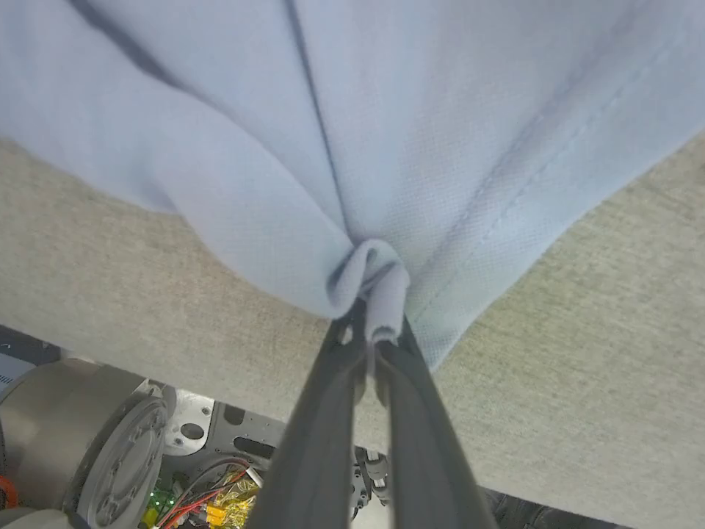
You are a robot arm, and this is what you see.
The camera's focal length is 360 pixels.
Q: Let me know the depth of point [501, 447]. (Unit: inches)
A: 4.9
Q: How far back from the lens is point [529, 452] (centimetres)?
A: 12.4
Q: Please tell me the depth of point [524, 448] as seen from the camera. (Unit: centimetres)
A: 12.3
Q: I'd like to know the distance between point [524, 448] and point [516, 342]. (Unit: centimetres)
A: 4.3
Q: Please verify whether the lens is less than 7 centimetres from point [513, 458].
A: No.
